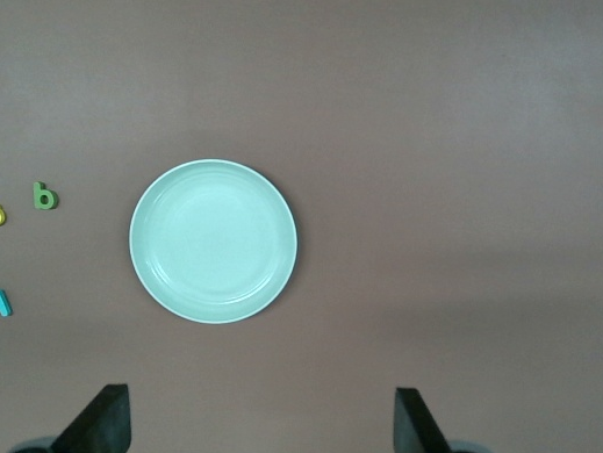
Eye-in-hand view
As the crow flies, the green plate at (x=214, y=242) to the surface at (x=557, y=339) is 0.461 m.
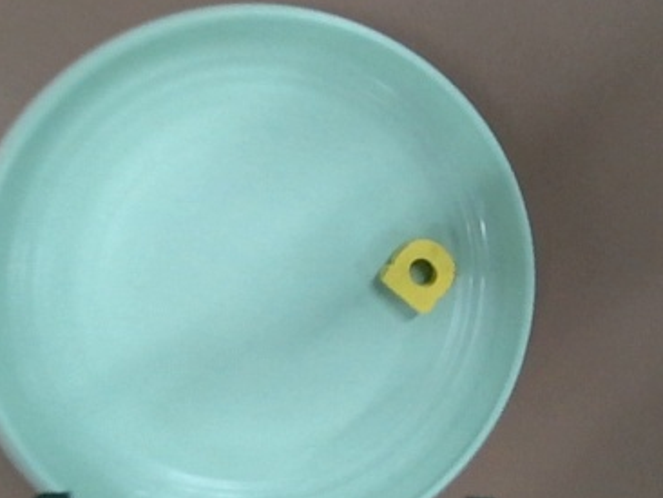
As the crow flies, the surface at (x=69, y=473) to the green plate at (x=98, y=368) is 0.038 m.
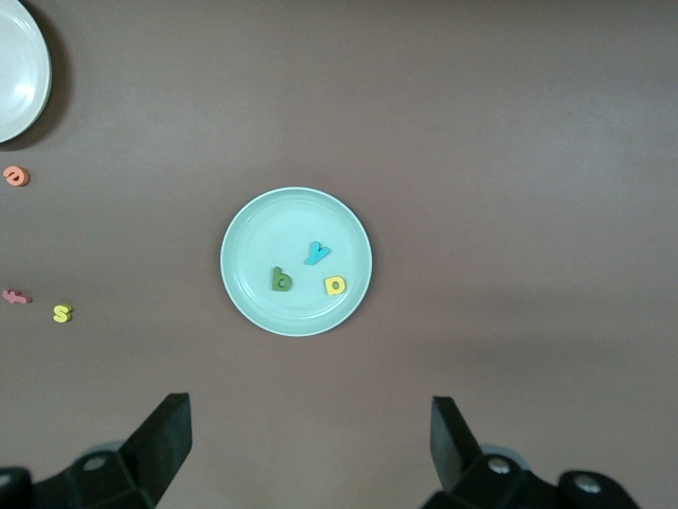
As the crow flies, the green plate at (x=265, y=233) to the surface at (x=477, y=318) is 0.315 m.
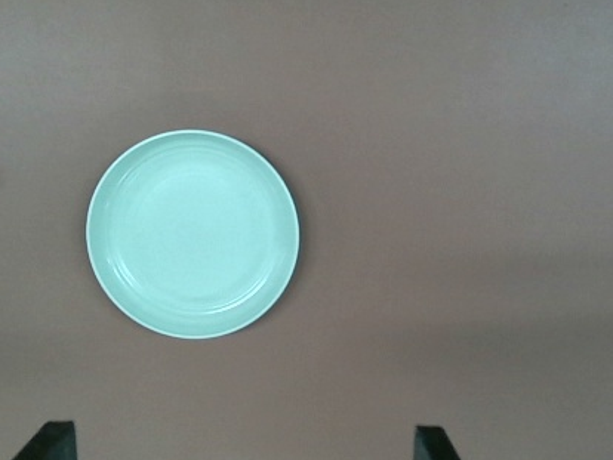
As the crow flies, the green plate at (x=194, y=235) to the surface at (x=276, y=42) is 0.198 m.
